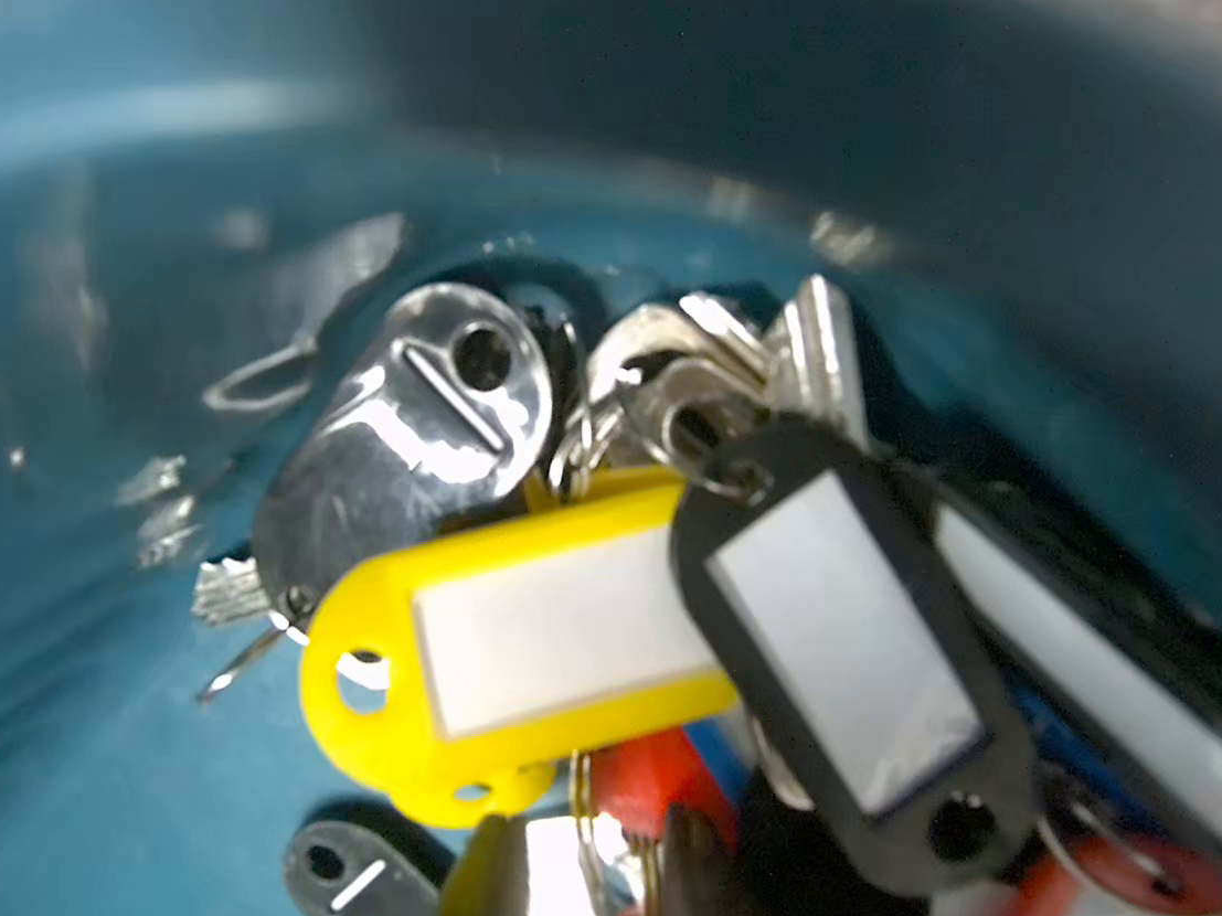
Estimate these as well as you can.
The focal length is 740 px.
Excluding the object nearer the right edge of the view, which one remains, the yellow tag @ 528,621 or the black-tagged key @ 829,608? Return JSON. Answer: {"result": "the yellow tag"}
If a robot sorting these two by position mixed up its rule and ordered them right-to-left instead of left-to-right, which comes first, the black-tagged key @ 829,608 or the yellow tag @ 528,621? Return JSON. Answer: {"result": "the black-tagged key"}
